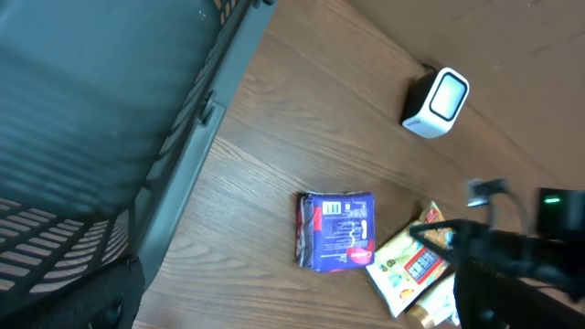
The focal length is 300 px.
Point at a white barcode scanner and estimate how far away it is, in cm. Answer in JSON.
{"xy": [440, 91], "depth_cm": 57.4}
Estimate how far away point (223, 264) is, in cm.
45.8
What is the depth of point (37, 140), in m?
0.35
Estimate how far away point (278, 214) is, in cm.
50.2
